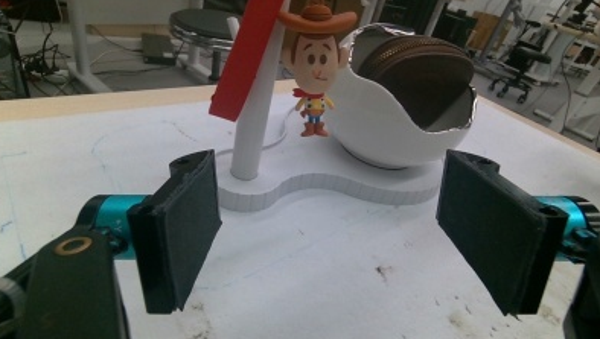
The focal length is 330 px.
The white post at pixel column 255, row 123 has a depth from the camera of 0.220 m.
The segment joining the red tag at pixel column 244, row 55 and the cracked white egg bowl at pixel column 392, row 129 has a length of 0.128 m.
The spot at column 446, row 336 is at a depth of 0.190 m.
The direct distance between the white post at pixel column 255, row 123 and the zipped brown pouch at pixel column 419, row 70 works out to 0.146 m.
Between the spot at column 462, row 17 and the spot at column 224, row 47, the distance is 3.393 m.
